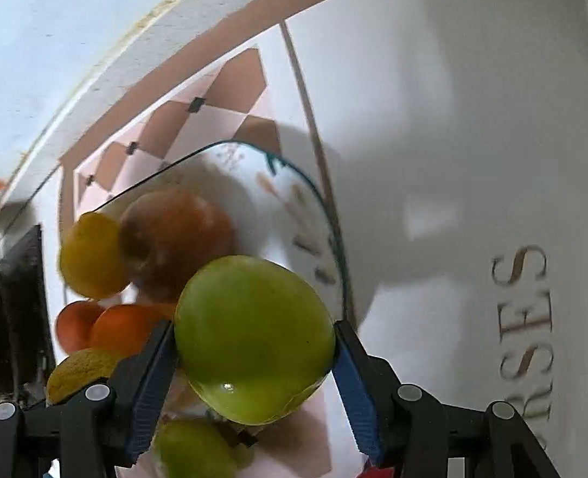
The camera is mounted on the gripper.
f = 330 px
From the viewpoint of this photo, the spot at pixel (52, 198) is 0.36 m away.
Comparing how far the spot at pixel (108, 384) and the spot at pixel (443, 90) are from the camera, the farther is the spot at pixel (443, 90).
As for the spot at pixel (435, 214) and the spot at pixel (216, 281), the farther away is the spot at pixel (435, 214).
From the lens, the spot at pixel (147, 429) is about 0.07 m away.
